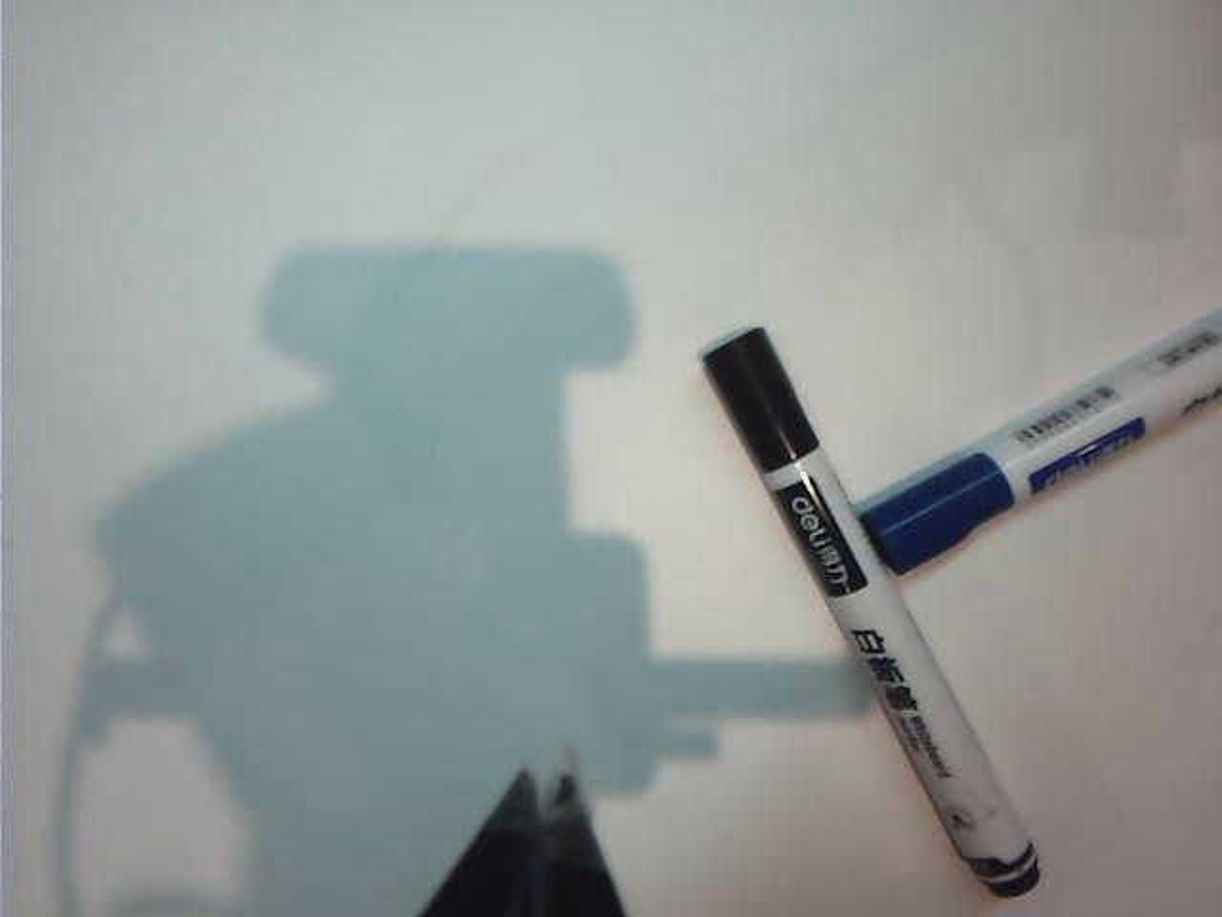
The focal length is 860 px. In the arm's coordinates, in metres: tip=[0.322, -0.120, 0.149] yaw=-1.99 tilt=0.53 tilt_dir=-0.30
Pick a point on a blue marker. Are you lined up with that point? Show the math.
Blue marker: pixel (930, 511)
Spot straight below the gripper: (618, 625)
Offset right in the image ≈ 0.069 m
Offset up in the image ≈ 0.031 m
Image right, in the arm's axes = (cos(yaw), sin(yaw)) = (cos(-1.99), sin(-1.99)) = (-0.407, -0.913)
Image up, in the arm's axes = (-sin(yaw), cos(yaw)) = (0.913, -0.407)
Move = offset right × image right + offset up × image up = 0.069 × (-0.407, -0.913) + 0.031 × (0.913, -0.407) = (0.000, -0.076) m
Goal = tip + move = (0.322, -0.120) + (0.000, -0.076) = (0.322, -0.196) m
Length of the move = √(0.000² + (-0.076)²) = 0.076 m
Lined up (within 0.02 m)? 0.076 ≥ 0.02, so no
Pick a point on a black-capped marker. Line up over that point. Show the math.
Black-capped marker: pixel (749, 377)
Spot straight below the gripper: (618, 625)
Offset right in the image ≈ 0.028 m
Offset up in the image ≈ 0.060 m
Image right, in the arm's axes = (cos(yaw), sin(yaw)) = (cos(-1.99), sin(-1.99)) = (-0.407, -0.913)
Image up, in the arm's axes = (-sin(yaw), cos(yaw)) = (0.913, -0.407)
Move = offset right × image right + offset up × image up = 0.028 × (-0.407, -0.913) + 0.060 × (0.913, -0.407) = (0.043, -0.050) m
Goal = tip + move = (0.322, -0.120) + (0.043, -0.050) = (0.365, -0.170) m
Length of the move = √(0.043² + (-0.050)²) = 0.066 m
Lined up before the move (within 0.02 m)? 0.066 ≥ 0.02, so no
